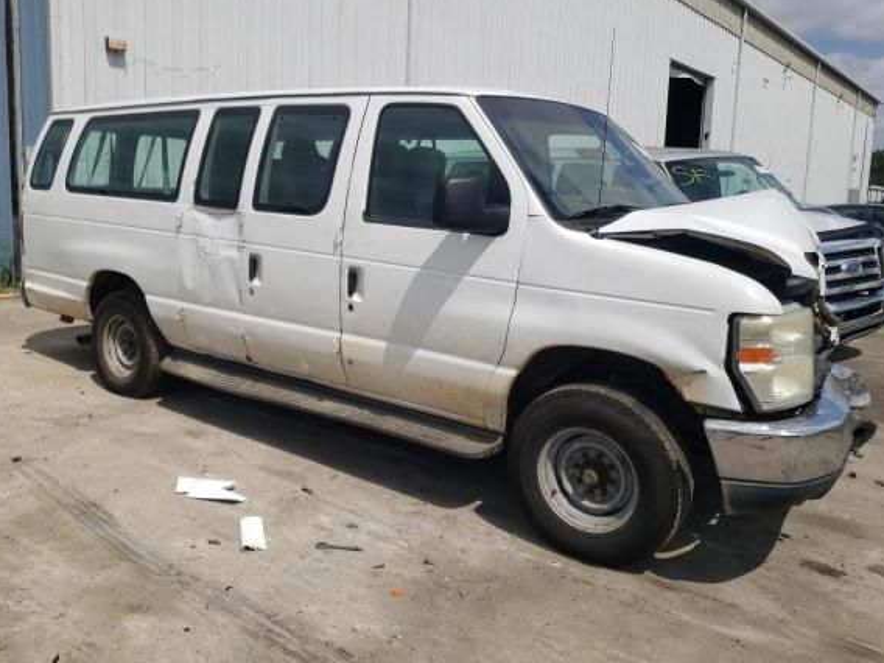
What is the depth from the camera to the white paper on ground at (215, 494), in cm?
435.5
